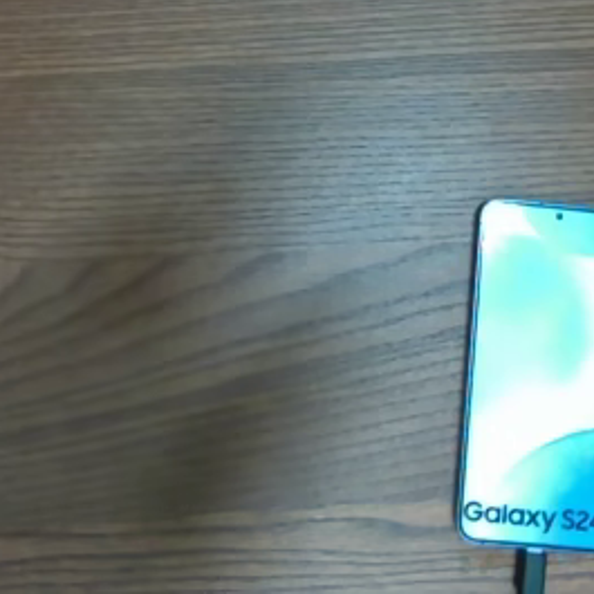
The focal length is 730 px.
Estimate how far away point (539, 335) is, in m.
0.342
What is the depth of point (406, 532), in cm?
33.8
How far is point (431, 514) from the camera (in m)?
0.340
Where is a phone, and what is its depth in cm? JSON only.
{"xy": [543, 413], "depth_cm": 33.8}
